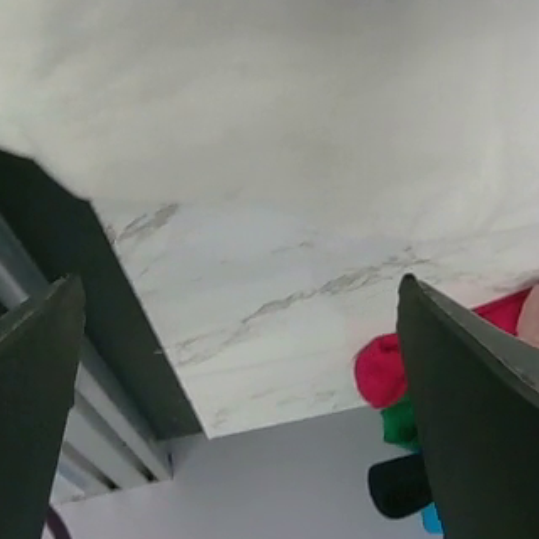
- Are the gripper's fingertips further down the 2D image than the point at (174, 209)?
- Yes.
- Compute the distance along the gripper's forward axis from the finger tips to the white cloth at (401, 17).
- About 69 mm.
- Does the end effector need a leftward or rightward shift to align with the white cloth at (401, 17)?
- Right.
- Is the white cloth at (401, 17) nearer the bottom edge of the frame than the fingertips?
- No.
